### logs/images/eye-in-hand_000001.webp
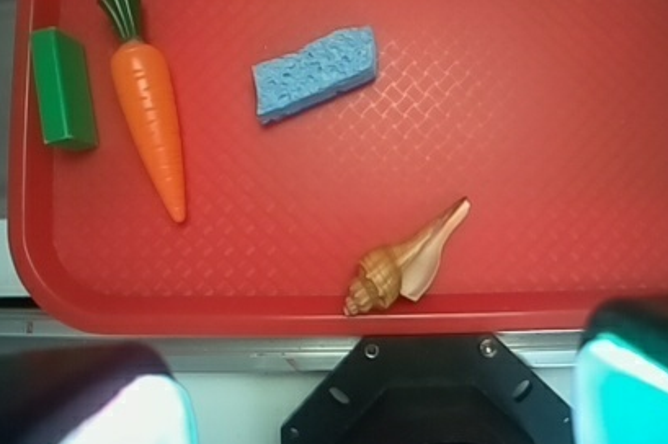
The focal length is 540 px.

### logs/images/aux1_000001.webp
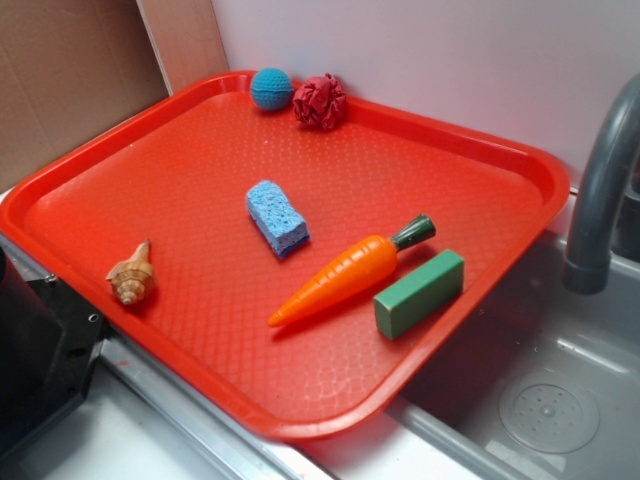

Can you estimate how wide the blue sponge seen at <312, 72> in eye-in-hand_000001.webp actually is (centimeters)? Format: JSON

{"estimate_cm": 3}

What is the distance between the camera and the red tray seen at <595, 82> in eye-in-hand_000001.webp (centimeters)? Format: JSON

{"estimate_cm": 30}

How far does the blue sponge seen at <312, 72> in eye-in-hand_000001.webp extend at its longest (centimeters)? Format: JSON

{"estimate_cm": 7}

